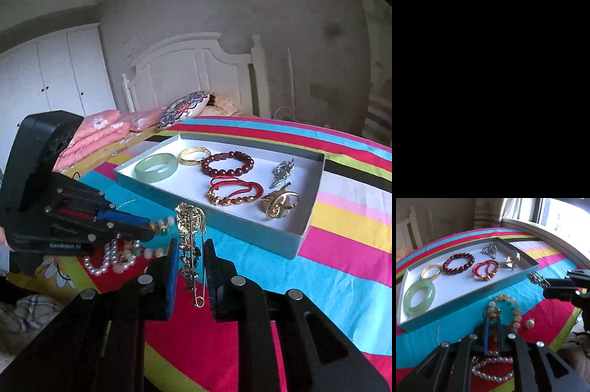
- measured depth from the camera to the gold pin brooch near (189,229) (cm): 12.7
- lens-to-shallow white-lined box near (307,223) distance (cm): 13.2
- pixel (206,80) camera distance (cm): 118.0
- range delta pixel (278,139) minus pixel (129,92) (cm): -139.6
